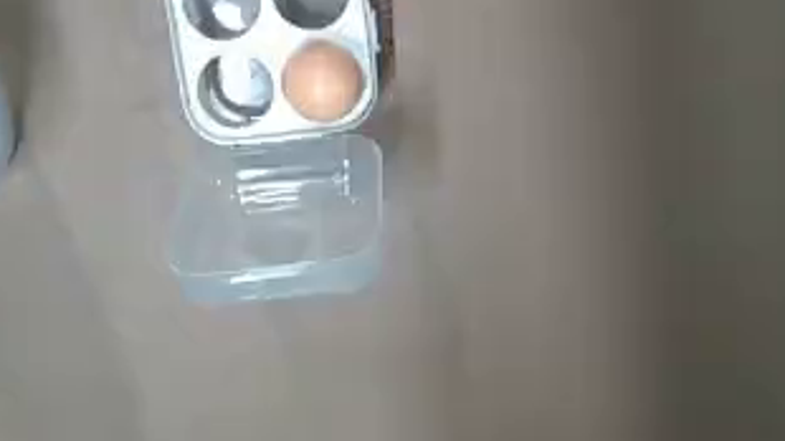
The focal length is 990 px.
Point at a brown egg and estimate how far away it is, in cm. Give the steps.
Position in the image: (325, 82)
Edge pixels: (295, 53), (351, 109)
Size in the image = √((351 − 295)² + (109 − 53)²) = 79 px
Real size ≈ 4.0 cm
Depth = focal length × real size / size in the image = 990 × 4.0 / 79 = 50.1 cm
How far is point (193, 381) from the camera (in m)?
0.594
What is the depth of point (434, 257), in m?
0.569
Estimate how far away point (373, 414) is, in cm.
59.5
